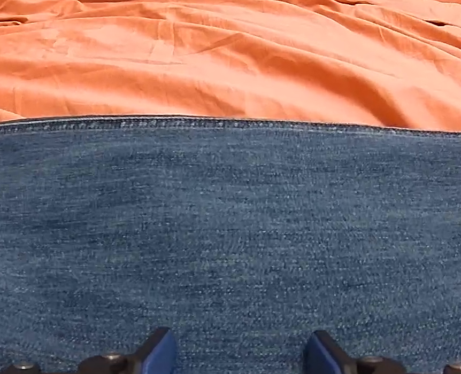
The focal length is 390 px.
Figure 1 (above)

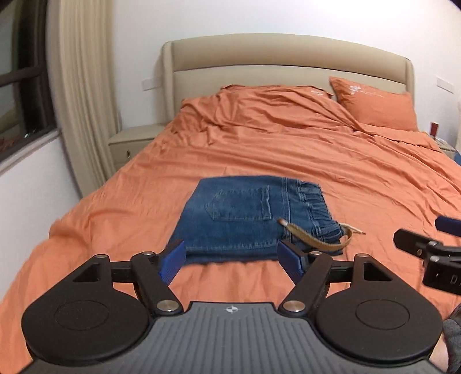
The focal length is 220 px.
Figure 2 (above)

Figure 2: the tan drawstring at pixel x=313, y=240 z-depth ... 36.3 centimeters
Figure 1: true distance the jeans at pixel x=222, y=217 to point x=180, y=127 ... 8.6 centimeters
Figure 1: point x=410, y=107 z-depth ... 28.0 centimeters
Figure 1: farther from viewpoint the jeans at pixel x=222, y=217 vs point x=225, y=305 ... The jeans at pixel x=222, y=217
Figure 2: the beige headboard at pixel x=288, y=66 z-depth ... 121.8 centimeters
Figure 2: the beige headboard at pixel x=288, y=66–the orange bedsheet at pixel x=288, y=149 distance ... 83.7 centimeters
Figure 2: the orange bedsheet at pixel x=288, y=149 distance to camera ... 76.6 centimeters
